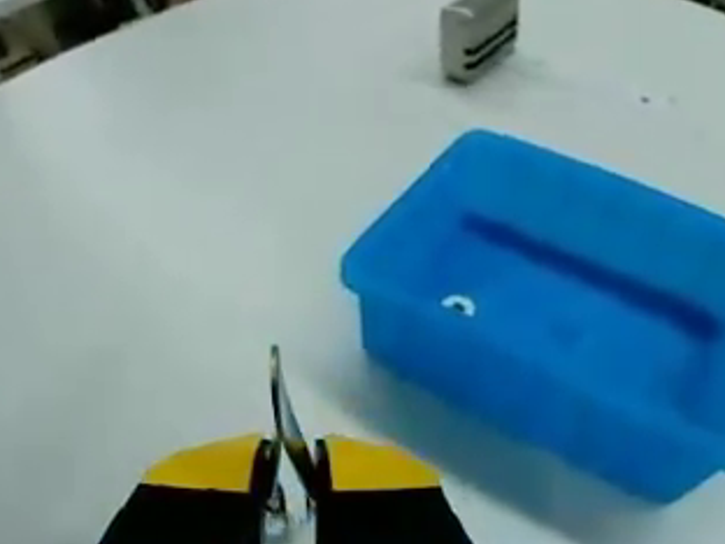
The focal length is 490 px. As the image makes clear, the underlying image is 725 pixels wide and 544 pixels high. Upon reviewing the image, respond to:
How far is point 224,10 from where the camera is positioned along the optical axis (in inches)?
24.14

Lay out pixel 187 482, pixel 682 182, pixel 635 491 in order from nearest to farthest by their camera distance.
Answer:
pixel 187 482, pixel 635 491, pixel 682 182

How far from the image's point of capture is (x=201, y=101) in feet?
1.299

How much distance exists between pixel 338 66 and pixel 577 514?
411 mm

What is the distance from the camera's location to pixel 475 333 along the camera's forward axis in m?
0.157

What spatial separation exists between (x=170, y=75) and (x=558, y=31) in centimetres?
44.5

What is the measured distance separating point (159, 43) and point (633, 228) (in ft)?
1.849

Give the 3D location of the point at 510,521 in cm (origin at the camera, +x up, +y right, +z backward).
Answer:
(-9.2, 5.6, -15.9)

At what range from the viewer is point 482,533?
0.516ft

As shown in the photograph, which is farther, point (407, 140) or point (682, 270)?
point (407, 140)

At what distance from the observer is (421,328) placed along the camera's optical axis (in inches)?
6.86

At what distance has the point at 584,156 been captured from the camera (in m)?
0.315

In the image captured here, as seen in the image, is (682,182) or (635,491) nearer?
(635,491)

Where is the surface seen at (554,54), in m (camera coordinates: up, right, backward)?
(0.212, 0.205, -0.443)

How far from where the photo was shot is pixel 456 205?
9.80 inches

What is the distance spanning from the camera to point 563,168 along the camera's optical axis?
0.221 metres

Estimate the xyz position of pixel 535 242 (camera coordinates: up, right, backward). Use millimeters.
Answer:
(13, 92, -249)

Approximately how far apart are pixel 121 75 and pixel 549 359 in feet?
1.671

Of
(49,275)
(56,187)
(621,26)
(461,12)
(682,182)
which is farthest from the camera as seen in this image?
(621,26)

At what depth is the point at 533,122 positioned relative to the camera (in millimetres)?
348

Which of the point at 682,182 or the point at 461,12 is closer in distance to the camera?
the point at 682,182

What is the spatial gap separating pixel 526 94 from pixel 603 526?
0.337 meters

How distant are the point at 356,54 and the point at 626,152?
275 millimetres
